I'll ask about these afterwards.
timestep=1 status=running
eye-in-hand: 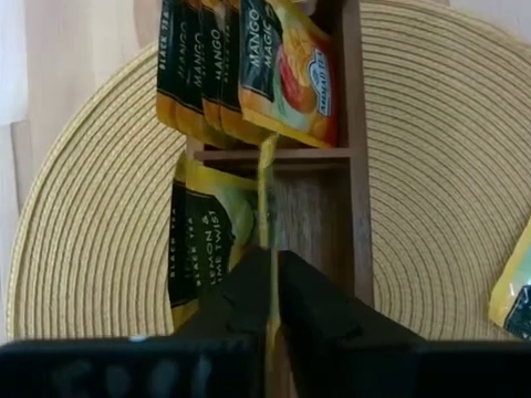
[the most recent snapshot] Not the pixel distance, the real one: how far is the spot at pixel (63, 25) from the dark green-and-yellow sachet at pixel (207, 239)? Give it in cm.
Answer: 19.2 centimetres
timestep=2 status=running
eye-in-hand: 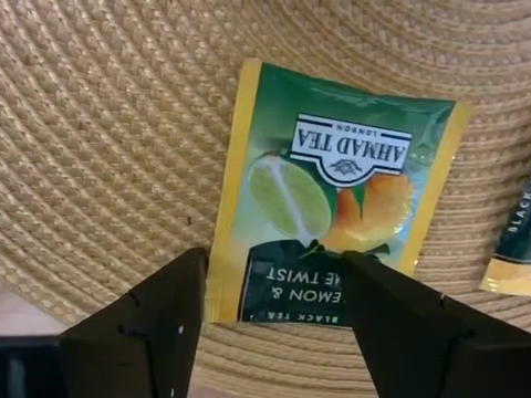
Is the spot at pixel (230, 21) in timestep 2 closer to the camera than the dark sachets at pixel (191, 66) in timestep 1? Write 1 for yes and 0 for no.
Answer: 1
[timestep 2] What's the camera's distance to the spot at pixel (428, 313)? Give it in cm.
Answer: 6.9 centimetres
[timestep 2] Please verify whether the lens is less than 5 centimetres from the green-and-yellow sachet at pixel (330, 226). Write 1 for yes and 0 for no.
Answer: 0
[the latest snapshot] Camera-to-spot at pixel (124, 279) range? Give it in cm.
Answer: 10.2 centimetres
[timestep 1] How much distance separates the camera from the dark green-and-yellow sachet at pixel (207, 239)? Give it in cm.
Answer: 12.8 centimetres
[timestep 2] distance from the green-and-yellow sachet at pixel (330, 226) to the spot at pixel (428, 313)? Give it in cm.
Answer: 4.1 centimetres
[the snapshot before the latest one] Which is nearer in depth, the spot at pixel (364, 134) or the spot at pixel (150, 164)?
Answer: the spot at pixel (364, 134)
